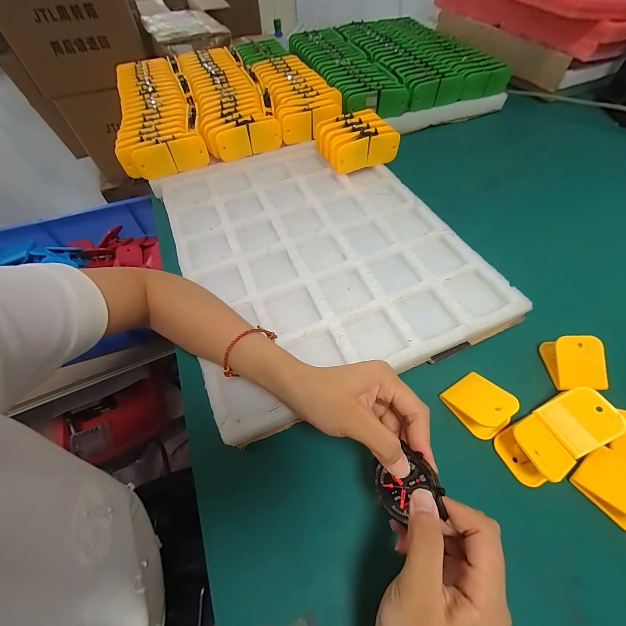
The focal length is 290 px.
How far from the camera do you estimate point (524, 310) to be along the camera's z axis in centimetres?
31.5

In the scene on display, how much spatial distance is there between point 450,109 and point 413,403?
659 mm

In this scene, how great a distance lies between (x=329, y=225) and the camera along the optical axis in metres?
0.412

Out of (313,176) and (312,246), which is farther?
(313,176)

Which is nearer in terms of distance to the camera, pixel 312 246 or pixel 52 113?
pixel 312 246

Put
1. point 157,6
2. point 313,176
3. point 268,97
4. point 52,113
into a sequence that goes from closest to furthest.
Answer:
point 313,176
point 268,97
point 52,113
point 157,6

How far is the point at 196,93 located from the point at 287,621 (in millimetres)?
739

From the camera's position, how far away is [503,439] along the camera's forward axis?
0.901 feet

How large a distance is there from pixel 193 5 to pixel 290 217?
78.76 inches

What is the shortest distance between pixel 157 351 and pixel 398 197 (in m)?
0.448

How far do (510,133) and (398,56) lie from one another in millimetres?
299

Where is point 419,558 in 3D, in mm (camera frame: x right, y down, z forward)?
(60, 137, 162)

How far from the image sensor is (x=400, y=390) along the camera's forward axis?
8.46 inches

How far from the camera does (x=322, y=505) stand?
0.254m

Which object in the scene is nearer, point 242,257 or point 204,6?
point 242,257

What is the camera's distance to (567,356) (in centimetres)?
30.4

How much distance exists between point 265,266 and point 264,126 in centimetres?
26.7

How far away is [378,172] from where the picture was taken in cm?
47.7

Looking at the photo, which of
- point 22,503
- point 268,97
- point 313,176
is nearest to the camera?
point 22,503

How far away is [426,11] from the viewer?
94.3cm

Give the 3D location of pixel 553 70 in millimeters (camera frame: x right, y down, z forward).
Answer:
(511, -515, 614)

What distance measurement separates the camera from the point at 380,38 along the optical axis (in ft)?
2.227

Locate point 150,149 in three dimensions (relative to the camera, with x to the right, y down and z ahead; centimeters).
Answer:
(-24.9, -25.0, 44.3)
